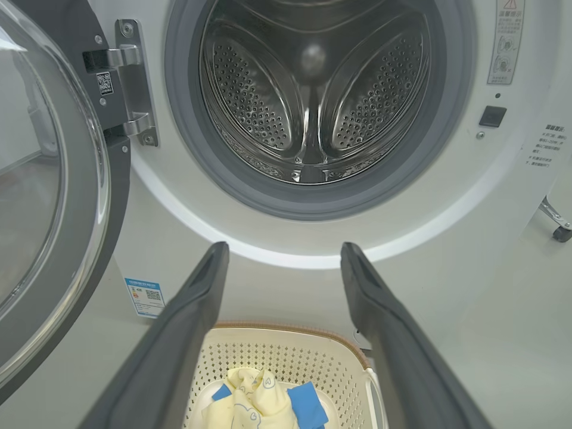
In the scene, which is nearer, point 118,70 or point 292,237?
point 118,70

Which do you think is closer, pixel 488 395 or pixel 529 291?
pixel 488 395

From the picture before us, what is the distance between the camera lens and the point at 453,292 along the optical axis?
0.441 meters

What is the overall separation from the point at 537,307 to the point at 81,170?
0.949 meters

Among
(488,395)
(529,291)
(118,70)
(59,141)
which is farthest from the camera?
(529,291)

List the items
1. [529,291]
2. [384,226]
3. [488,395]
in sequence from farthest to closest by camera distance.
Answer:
[529,291]
[488,395]
[384,226]

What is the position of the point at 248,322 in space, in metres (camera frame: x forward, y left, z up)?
(0.452, 0.058, -0.166)

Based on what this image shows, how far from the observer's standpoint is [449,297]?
45.0cm

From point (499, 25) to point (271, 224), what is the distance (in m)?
0.338

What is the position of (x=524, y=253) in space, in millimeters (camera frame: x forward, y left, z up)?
(873, -715, -118)

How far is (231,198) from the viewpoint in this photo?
41.1 centimetres

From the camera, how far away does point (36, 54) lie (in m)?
0.195

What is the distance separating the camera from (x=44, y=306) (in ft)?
0.686

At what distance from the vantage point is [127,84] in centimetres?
31.1

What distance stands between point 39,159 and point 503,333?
84.7 cm

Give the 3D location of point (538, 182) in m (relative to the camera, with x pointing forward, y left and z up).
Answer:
(0.328, -0.287, 0.037)

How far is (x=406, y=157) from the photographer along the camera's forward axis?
0.351 metres

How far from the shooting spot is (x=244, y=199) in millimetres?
406

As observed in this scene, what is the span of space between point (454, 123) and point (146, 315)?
1.982 ft

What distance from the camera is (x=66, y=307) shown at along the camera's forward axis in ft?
0.674

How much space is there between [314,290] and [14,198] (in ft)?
1.263

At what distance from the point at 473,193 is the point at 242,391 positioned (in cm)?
40.0

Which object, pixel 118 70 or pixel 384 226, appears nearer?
pixel 118 70
